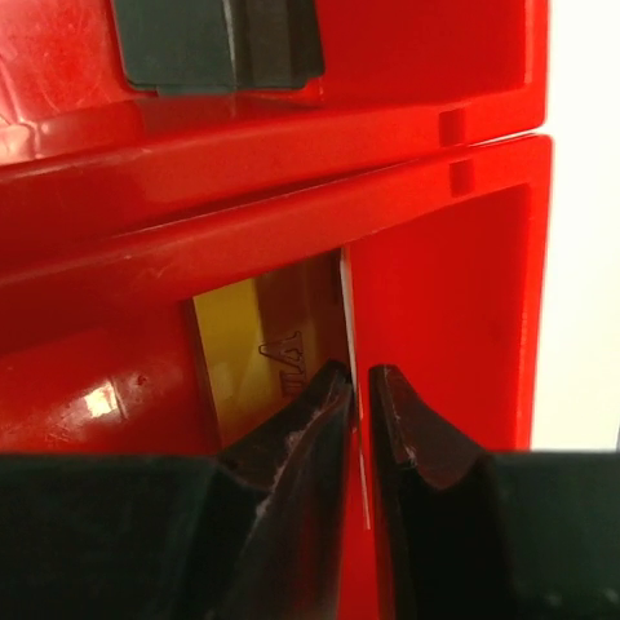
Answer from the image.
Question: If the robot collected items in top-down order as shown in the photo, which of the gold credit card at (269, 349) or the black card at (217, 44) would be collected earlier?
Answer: the black card

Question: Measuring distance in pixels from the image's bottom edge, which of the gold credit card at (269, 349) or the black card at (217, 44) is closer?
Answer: the gold credit card

